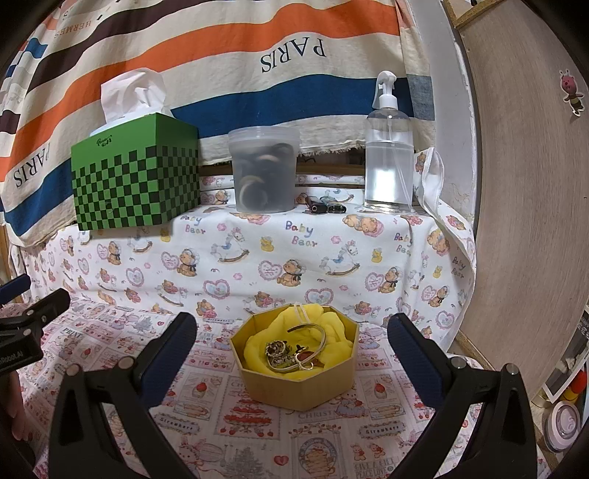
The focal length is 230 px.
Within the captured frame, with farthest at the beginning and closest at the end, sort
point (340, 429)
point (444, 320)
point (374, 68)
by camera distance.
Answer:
point (444, 320), point (374, 68), point (340, 429)

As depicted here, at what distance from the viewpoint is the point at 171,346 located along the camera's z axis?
2.89 inches

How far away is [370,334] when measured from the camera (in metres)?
0.270

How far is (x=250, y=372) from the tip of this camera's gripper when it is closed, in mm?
76

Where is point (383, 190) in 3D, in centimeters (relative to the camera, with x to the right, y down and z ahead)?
(12.7, -8.1, 29.1)

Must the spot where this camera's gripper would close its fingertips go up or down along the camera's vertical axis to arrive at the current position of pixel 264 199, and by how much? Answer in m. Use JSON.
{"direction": "up", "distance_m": 0.095}

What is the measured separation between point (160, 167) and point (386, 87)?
1.022 ft

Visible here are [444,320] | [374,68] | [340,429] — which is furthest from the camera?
[444,320]

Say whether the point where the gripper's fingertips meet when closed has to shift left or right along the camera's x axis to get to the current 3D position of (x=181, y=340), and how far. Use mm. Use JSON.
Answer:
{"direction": "left", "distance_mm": 48}

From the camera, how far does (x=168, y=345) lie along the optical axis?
72 mm

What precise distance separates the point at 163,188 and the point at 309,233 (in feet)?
0.590

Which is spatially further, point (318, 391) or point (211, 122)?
point (211, 122)

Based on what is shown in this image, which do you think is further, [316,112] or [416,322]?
[416,322]

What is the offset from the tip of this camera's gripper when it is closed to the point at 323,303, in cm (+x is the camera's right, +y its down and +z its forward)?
(3.8, 3.6, 15.9)

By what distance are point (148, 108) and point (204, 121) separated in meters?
0.099

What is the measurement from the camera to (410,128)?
246 millimetres

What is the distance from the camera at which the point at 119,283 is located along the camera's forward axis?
272 millimetres

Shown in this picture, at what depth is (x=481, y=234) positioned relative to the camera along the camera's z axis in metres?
0.229

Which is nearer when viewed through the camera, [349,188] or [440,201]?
[440,201]

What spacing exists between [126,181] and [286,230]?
0.675ft

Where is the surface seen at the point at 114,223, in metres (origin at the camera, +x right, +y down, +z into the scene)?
(-0.232, -0.032, 0.226)

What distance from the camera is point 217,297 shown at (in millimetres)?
281

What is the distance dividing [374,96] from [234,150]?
0.228 metres

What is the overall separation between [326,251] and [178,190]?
8.12 inches

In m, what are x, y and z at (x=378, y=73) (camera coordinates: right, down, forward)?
(0.129, -0.264, 0.248)

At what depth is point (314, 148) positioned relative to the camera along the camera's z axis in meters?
0.300

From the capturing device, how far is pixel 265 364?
18.4 centimetres
